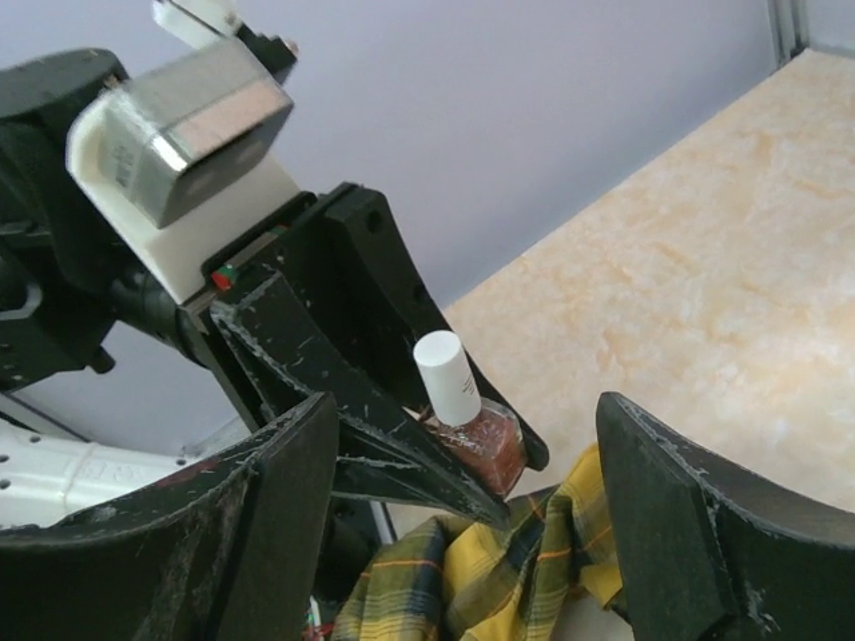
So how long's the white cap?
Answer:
About 3.4 cm.
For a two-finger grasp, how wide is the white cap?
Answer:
About 1.5 cm.
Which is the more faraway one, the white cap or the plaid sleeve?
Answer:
The plaid sleeve.
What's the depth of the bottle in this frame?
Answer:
About 19.8 cm.
